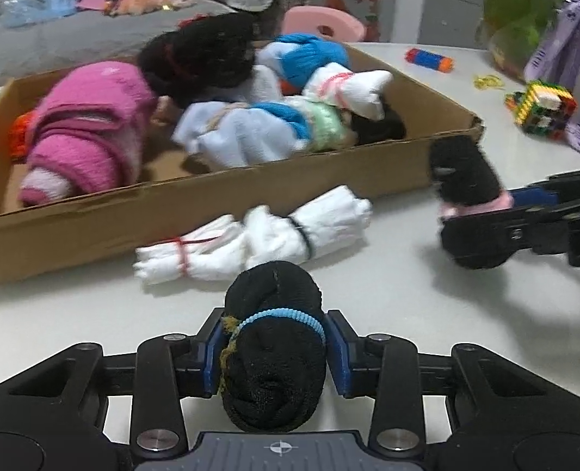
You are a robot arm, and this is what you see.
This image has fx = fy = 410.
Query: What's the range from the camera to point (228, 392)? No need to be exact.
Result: The depth of point (228, 392) is 12 centimeters.
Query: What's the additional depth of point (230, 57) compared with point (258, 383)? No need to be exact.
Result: Subtracting the depth of point (258, 383) from that of point (230, 57) gives 11 centimeters.
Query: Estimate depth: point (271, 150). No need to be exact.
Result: Point (271, 150) appears at a camera distance of 22 centimeters.
